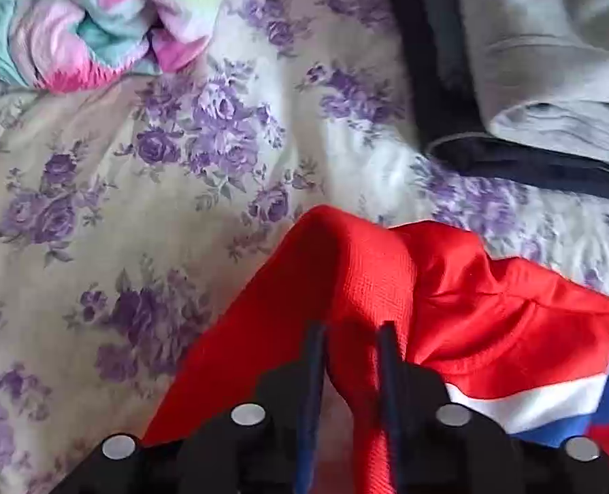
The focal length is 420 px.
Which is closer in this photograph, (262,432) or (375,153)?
(262,432)

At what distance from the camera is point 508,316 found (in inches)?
5.84

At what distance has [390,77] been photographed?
0.237 metres

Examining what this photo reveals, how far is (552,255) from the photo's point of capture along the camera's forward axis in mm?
227

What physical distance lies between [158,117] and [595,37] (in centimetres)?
24.5

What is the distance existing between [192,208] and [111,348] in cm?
6.7

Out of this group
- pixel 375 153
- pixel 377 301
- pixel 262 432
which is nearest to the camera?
pixel 262 432

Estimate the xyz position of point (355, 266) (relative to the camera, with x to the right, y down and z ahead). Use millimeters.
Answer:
(15, 6, 124)

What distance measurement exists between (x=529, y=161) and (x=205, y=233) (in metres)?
0.196

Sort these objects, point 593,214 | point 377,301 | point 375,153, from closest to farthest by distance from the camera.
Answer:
1. point 377,301
2. point 375,153
3. point 593,214

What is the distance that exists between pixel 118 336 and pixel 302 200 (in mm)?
103

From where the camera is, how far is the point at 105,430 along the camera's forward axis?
0.439ft

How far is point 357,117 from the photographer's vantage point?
0.220m

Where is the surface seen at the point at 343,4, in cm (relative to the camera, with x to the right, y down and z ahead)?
(2.3, -16.5, 24.9)

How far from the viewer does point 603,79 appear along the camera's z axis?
157 millimetres

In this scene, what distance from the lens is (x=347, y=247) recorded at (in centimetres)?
12.8

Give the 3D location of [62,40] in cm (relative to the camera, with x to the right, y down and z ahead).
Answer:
(-11.1, -8.9, 14.6)

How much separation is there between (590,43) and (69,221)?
0.905ft

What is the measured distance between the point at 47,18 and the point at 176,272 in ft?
0.430

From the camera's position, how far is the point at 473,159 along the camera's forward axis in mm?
223

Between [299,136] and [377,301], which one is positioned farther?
[299,136]

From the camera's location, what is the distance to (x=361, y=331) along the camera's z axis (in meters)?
0.116

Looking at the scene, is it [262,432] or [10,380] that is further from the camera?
[10,380]
